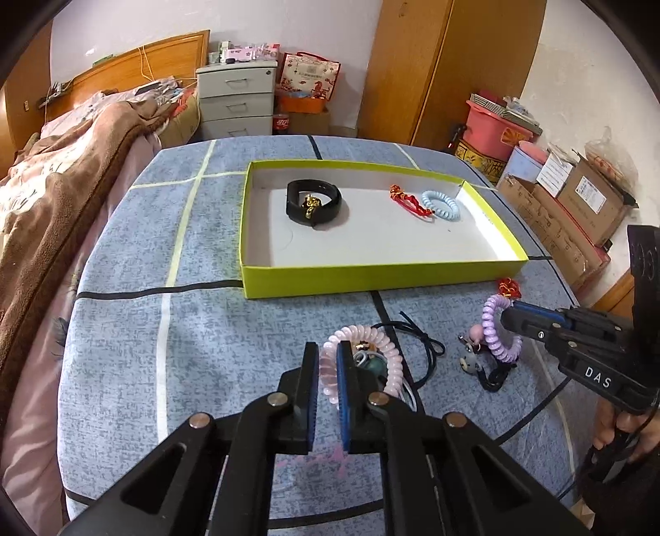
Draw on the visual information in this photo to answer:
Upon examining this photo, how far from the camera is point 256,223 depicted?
21.7cm

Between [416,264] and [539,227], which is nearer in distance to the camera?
[416,264]

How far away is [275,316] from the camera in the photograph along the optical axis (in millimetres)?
167

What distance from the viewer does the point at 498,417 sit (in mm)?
136

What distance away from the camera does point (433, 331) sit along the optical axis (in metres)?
0.174

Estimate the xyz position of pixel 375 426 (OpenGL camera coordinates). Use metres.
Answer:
(0.015, -0.043, -0.067)

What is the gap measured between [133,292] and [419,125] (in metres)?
1.164

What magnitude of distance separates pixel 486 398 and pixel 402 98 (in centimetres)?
126.5

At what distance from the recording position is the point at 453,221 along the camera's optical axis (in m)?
0.268

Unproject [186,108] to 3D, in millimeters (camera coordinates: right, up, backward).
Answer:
(-649, 816, -834)

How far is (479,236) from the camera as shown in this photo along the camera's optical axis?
0.859ft

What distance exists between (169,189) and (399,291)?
0.269 metres

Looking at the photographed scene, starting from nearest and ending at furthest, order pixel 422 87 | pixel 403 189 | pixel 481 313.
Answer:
pixel 481 313, pixel 403 189, pixel 422 87

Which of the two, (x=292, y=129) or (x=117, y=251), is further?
(x=292, y=129)

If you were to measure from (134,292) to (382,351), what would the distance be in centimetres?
18.4

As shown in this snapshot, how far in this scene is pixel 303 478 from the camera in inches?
4.19

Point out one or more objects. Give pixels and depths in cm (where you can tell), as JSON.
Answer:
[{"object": "pink coil bracelet", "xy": [363, 363]}, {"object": "bench", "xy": [164, 371], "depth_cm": 12.7}]

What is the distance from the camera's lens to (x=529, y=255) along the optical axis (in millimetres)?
265
